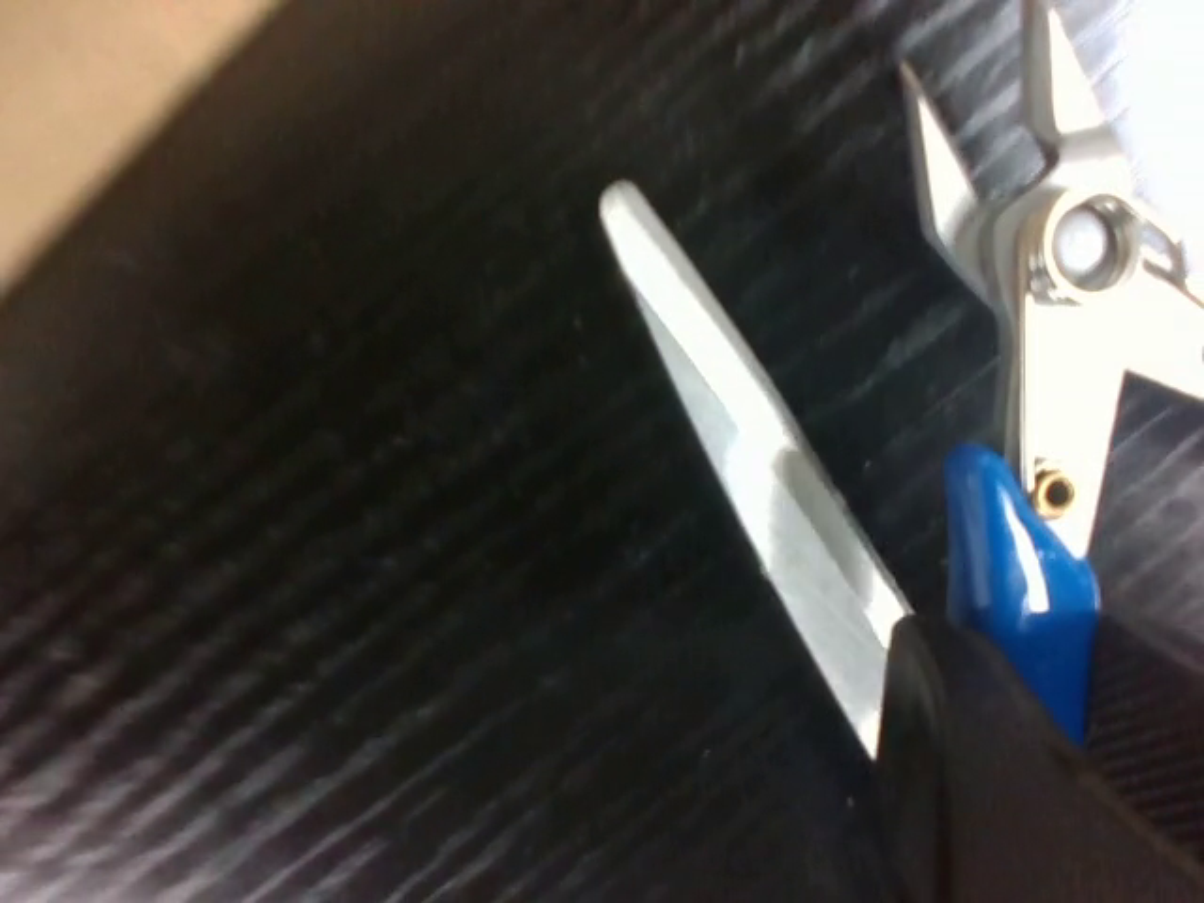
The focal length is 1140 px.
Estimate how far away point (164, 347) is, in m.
0.123
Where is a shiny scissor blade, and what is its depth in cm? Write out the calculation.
Pixel: (841, 601)
Edges: (722, 482), (802, 437)
Size in the image = √((802 - 722)² + (482 - 437)²) = 92 px
Physical size ≈ 1.1 cm
Distance from the camera = focal length × physical size / size in the image = 1140 × 1.1 / 92 = 13.6 cm
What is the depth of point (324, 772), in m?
0.138
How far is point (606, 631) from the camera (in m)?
0.137
